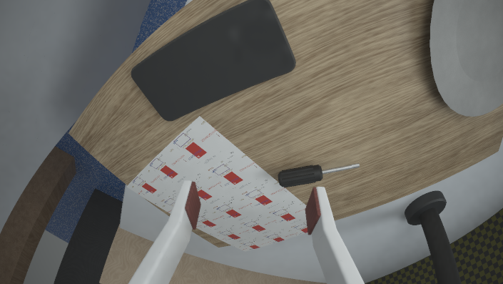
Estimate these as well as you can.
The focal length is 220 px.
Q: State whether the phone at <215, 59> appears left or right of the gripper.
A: Left.
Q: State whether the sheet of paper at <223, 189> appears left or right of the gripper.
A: Left.
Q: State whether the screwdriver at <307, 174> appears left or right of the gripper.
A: Right.
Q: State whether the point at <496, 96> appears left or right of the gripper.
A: Right.
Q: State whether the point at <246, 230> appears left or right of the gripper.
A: Left.
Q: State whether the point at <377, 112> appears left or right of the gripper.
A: Right.
